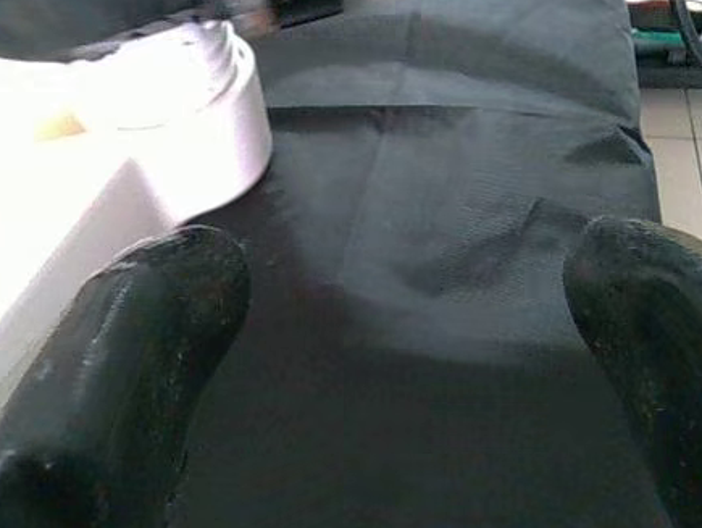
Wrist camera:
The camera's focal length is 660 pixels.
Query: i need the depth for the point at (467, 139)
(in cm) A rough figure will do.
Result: 24 centimeters
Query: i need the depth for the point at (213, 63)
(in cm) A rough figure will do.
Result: 20 centimeters
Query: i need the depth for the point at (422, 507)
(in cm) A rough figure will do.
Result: 16 centimeters
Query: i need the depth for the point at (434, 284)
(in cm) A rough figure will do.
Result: 20 centimeters
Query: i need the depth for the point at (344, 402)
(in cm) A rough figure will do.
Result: 18 centimeters
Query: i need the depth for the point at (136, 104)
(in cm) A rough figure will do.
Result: 20 centimeters
